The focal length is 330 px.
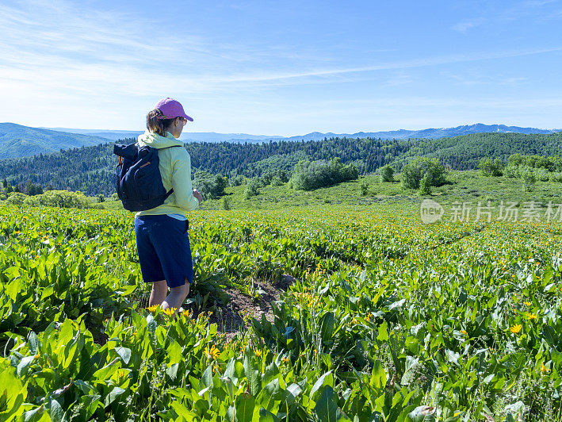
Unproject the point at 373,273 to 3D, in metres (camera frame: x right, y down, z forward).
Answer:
(1.43, 0.96, 5.05)

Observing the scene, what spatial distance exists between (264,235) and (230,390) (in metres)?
6.84

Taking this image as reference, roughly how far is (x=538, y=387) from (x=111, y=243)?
6016mm

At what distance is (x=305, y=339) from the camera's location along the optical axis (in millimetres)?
2706

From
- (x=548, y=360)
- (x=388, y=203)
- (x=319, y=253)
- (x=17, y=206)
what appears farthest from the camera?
(x=388, y=203)

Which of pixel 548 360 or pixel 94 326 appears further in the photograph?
pixel 94 326

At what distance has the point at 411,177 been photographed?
243 ft

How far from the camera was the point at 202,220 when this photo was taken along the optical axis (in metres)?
11.1

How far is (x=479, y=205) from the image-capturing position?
4389 centimetres

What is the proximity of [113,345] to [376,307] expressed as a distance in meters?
2.66

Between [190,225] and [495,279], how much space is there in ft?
22.8

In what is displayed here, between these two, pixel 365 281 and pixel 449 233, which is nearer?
pixel 365 281

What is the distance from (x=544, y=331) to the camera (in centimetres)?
268

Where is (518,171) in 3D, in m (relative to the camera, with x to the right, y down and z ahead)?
(56.10, -9.22, 77.61)

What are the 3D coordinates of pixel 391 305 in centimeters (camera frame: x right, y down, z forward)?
(116, 100, 344)

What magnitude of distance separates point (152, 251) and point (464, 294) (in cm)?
337

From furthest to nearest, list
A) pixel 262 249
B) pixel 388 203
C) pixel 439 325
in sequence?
pixel 388 203
pixel 262 249
pixel 439 325

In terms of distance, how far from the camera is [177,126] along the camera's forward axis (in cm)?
300

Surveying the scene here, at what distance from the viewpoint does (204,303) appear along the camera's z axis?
12.7 ft

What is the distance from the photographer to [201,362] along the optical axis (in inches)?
78.5

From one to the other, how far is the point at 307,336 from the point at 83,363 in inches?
63.6

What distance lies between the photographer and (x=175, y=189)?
288 cm

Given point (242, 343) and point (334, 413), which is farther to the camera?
point (242, 343)
